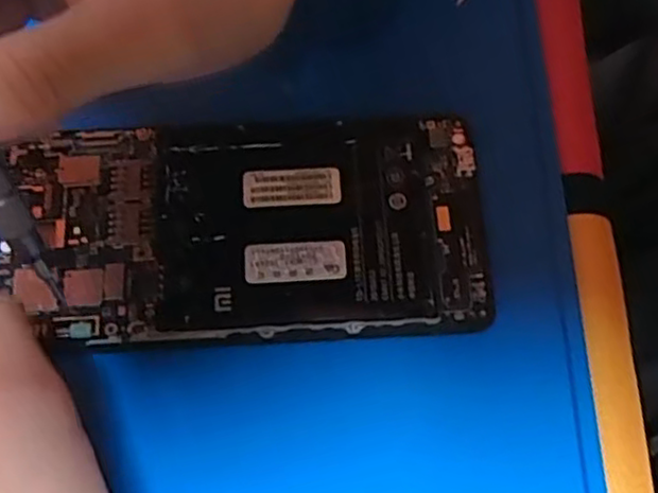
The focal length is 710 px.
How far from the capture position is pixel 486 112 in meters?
0.239

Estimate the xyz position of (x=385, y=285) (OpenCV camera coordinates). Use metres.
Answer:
(0.017, 0.012, 0.215)

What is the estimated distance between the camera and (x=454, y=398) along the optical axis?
20.7 cm

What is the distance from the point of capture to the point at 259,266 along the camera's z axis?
0.712ft

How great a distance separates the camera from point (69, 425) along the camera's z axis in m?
0.152

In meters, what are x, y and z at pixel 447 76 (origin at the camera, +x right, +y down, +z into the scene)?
(0.040, -0.056, 0.245)

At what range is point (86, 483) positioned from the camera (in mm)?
149

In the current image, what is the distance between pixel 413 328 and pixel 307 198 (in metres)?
0.053

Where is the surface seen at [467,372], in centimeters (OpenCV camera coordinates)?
(4.1, 3.7, 20.9)

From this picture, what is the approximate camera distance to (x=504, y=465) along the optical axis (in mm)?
197

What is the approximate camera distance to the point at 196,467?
202 mm

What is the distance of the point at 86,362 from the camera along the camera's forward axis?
20.9cm

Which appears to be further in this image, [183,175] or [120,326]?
[183,175]

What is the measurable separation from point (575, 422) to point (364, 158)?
0.103 metres

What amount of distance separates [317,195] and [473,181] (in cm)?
4.9

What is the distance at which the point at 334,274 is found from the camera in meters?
0.216

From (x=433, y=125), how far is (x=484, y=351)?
75 mm

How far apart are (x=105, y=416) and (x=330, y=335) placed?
7.0 cm

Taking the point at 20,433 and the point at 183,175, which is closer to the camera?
the point at 20,433

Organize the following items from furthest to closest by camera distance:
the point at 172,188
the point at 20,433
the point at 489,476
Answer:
the point at 172,188
the point at 489,476
the point at 20,433

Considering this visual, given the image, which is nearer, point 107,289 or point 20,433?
point 20,433

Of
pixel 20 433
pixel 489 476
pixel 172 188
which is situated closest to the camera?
pixel 20 433

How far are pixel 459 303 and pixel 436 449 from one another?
0.043m
